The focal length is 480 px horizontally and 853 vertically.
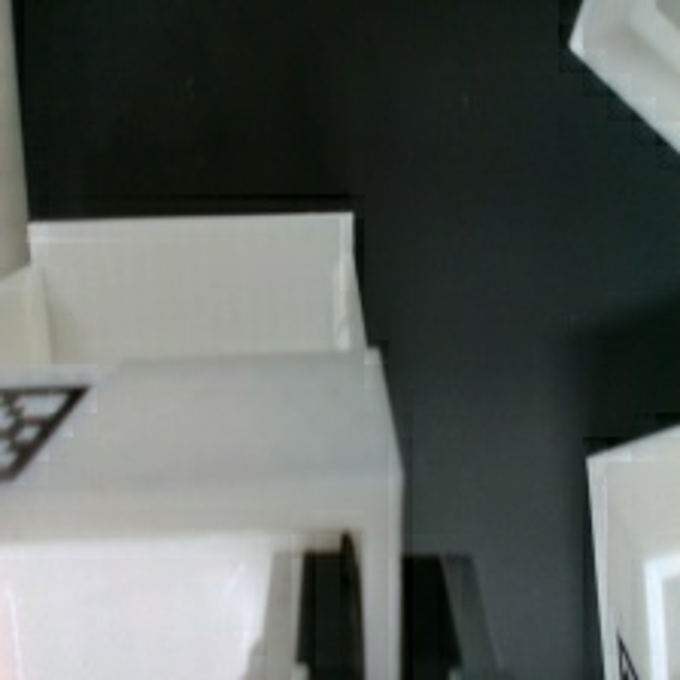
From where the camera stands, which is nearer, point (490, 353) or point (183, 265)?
point (183, 265)

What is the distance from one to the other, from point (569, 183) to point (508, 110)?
0.085 feet

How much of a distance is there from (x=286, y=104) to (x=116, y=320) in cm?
7.1

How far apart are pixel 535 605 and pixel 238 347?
13.0 centimetres

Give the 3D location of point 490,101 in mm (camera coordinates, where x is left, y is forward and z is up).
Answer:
(-51, 167, 46)

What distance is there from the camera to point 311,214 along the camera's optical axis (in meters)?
0.178

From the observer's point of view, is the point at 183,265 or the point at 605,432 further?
the point at 605,432

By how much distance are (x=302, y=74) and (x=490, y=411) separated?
99mm

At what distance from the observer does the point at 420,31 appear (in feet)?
0.546

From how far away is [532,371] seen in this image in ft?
0.586

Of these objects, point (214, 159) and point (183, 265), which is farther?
point (214, 159)

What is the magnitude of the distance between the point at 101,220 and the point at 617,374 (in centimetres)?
18.8

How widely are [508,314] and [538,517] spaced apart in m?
0.047

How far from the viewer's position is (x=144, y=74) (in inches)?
6.94

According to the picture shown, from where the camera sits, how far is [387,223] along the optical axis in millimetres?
176

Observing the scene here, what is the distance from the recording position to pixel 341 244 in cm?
17.8

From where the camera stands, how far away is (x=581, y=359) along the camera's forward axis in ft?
0.579

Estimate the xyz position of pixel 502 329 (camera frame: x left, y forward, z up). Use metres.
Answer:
(-0.058, 0.177, 0.001)

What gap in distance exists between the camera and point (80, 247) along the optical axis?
152 millimetres

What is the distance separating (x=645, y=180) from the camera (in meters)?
0.166

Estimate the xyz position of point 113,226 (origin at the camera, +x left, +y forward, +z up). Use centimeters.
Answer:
(7.7, 16.1, 2.0)
